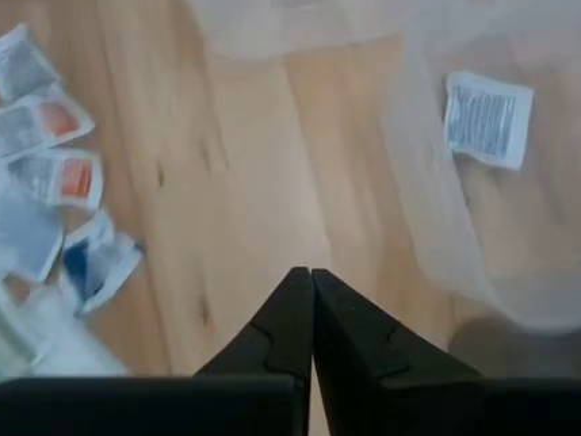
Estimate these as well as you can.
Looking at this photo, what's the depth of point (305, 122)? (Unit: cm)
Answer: Along the camera's viewing axis, point (305, 122) is 24.7 centimeters out.
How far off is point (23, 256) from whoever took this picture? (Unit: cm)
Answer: The estimated depth of point (23, 256) from the camera is 22.2 centimeters.
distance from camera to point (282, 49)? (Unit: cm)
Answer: The estimated depth of point (282, 49) from the camera is 25.1 centimeters.
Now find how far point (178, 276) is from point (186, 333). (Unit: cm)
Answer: The 3D distance between point (186, 333) and point (178, 276) comes to 3.0 centimeters.
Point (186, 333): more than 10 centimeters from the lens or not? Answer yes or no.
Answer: Yes.
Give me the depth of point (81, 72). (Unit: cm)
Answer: Seen from the camera, point (81, 72) lies at a depth of 24.1 centimeters.
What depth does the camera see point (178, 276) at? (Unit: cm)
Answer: The depth of point (178, 276) is 23.1 centimeters.
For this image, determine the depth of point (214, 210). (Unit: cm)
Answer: The scene depth at point (214, 210) is 23.7 centimeters.
